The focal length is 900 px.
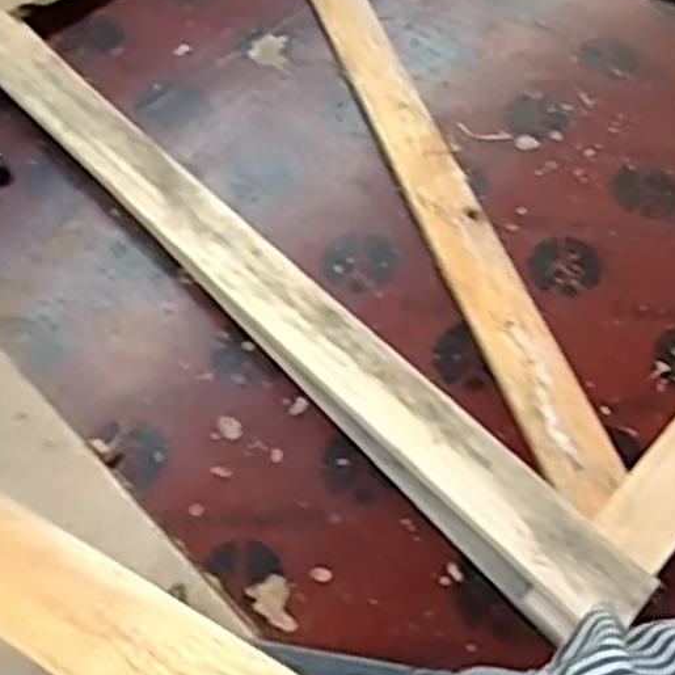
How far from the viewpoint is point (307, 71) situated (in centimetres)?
100.8

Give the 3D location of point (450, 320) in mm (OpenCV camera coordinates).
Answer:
(103, -16, 824)

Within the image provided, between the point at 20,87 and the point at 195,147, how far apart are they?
17.9cm

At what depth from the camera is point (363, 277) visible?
85.7cm

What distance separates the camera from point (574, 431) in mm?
746

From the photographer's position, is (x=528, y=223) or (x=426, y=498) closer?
(x=426, y=498)

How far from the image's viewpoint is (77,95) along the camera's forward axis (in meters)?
0.914

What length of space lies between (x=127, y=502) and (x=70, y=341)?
166 millimetres

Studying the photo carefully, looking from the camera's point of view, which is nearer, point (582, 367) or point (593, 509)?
point (593, 509)

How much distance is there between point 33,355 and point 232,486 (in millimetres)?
220

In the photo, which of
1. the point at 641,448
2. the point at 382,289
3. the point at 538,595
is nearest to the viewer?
the point at 538,595

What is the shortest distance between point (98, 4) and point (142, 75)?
0.128 meters

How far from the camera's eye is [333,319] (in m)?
0.771

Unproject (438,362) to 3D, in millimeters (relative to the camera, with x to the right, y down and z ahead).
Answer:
(90, 21, 807)

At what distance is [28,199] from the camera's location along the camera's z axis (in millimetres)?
940

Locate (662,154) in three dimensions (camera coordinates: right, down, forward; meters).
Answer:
(0.345, -0.193, 0.914)

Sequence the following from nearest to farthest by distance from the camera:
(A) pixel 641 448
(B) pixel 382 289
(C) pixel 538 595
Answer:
(C) pixel 538 595 < (A) pixel 641 448 < (B) pixel 382 289

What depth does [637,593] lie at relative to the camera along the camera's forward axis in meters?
0.654

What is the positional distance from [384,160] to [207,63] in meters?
0.254

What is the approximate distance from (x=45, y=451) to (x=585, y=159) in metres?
0.581

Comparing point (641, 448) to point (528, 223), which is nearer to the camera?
point (641, 448)

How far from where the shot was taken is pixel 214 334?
83.3cm

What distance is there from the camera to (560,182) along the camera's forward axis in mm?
900
